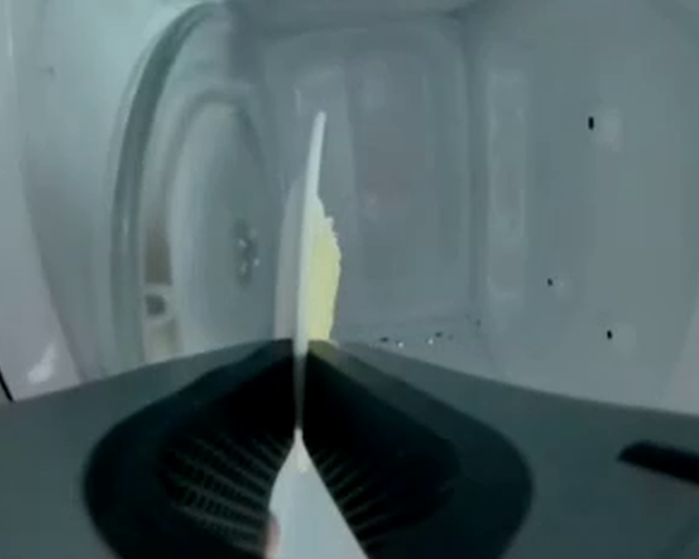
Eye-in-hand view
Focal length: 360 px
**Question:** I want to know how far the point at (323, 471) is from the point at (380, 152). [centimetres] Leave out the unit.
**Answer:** 22.2

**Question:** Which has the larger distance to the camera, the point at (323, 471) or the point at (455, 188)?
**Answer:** point at (455, 188)

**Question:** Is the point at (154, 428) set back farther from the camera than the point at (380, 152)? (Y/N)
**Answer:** N

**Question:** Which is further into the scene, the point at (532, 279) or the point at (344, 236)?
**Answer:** point at (344, 236)

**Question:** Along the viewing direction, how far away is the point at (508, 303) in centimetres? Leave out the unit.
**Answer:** 29.3

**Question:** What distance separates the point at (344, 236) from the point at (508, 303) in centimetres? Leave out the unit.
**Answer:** 14.3

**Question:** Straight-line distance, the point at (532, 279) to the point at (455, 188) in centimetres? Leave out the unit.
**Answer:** 9.5

